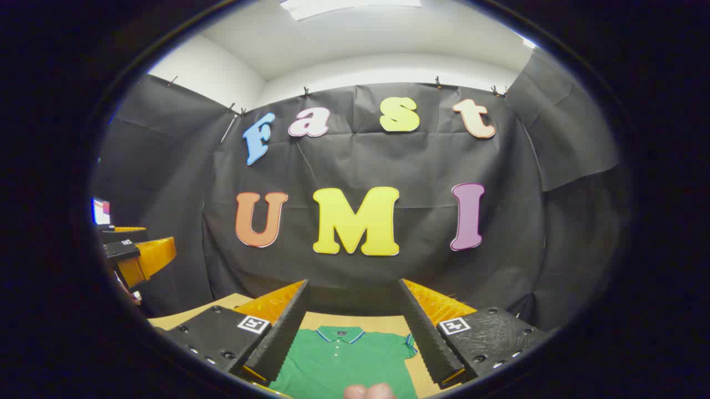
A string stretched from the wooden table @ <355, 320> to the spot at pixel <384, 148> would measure 0.92 m.
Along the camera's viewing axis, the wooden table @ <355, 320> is 0.62 m out.
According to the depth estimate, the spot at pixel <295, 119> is 0.96 m from the camera.
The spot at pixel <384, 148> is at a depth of 0.82 m.
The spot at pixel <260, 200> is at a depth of 0.79 m.
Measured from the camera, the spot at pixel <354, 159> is 0.82 m away.
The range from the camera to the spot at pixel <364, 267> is 0.67 m.
